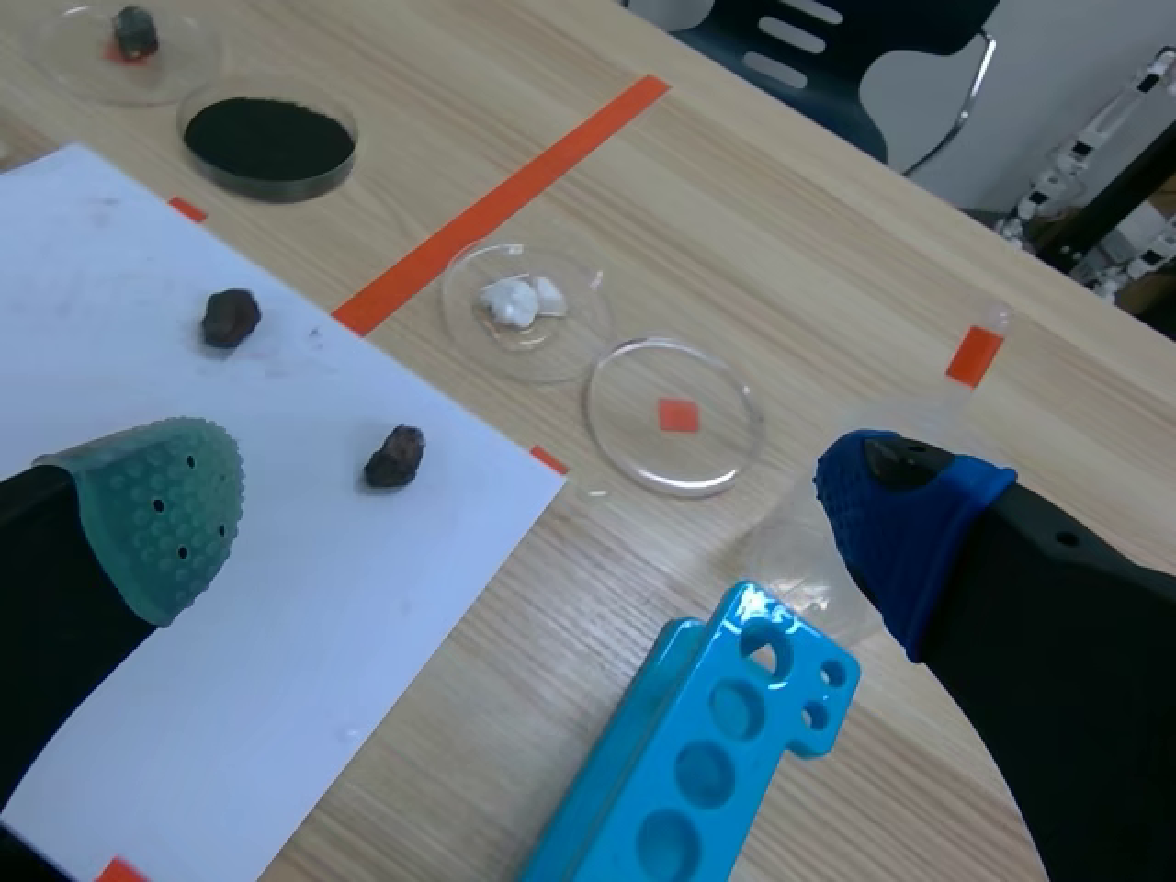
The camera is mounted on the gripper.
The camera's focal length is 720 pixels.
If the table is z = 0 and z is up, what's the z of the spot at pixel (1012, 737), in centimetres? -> 21.4
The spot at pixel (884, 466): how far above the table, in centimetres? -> 21.1
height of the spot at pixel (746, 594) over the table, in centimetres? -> 7.5
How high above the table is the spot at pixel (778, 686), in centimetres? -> 7.3
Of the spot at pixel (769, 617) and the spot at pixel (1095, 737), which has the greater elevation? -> spot at pixel (1095, 737)
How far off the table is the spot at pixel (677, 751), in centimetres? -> 7.4
